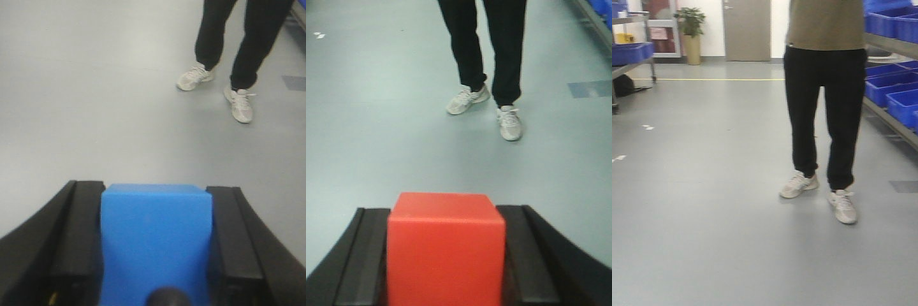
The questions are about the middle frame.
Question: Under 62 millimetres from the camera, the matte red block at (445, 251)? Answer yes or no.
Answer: No.

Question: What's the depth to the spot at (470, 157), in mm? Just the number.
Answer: 1416

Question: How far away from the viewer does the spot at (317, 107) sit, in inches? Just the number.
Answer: 76.9

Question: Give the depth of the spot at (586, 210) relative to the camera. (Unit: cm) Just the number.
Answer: 120.7

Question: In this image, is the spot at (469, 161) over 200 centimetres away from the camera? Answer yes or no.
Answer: No.

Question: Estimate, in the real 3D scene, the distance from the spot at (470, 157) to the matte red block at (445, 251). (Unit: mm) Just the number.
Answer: 1322

